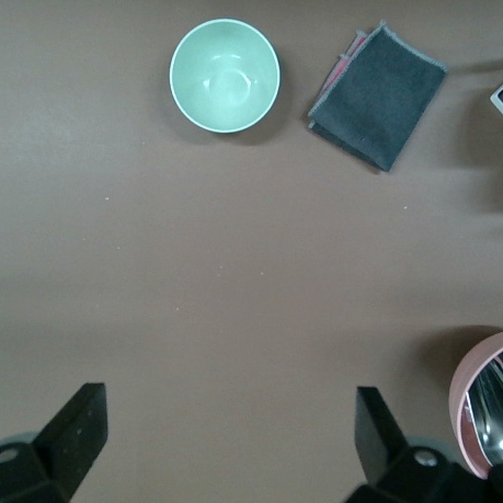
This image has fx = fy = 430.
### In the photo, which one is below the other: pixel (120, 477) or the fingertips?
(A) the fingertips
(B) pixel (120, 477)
(B)

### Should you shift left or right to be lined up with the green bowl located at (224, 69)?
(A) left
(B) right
(A)

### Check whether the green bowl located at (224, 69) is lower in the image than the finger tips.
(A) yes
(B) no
(B)

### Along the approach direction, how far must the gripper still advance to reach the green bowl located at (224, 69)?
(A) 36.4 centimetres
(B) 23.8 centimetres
(A)

